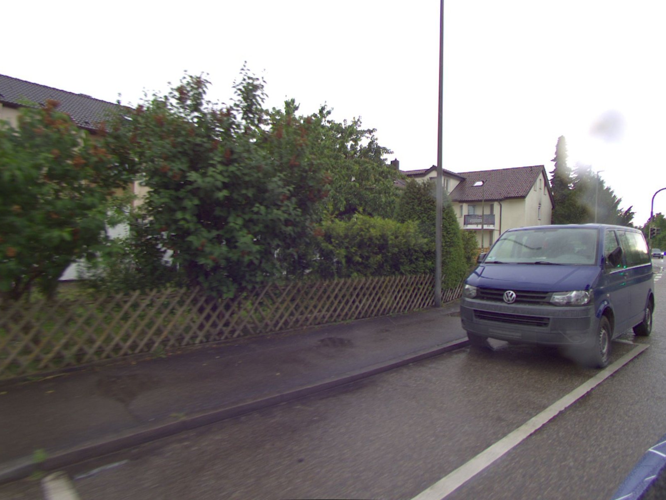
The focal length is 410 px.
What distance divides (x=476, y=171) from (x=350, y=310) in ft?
142

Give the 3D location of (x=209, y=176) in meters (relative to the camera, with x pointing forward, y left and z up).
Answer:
(5.53, 1.66, 0.95)

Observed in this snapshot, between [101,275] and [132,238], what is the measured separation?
66 centimetres

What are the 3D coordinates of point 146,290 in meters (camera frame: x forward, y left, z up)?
(5.85, 2.65, -0.55)

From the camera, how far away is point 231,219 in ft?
18.6

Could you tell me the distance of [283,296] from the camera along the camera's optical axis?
23.9 ft

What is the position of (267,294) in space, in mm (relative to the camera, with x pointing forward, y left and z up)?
(7448, 1183, -773)

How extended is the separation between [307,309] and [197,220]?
2.51 metres

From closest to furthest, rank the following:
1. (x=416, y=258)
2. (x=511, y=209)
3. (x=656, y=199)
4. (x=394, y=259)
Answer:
1. (x=394, y=259)
2. (x=416, y=258)
3. (x=656, y=199)
4. (x=511, y=209)

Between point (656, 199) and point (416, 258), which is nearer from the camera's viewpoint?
point (416, 258)

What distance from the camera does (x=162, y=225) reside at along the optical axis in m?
5.63

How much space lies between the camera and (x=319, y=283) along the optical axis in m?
7.32

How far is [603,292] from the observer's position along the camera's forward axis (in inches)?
213

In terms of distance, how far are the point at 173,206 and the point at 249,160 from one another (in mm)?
1488

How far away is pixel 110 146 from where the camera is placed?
565 cm

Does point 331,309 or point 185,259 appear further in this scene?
point 331,309

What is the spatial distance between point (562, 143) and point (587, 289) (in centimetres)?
5098

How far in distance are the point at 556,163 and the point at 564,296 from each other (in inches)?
1995

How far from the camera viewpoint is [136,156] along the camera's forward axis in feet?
18.0

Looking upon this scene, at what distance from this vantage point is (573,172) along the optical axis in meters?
49.5

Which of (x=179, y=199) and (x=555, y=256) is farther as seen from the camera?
(x=555, y=256)

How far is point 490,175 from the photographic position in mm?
44623

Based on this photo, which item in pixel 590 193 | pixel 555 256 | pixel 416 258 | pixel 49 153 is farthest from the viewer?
pixel 590 193
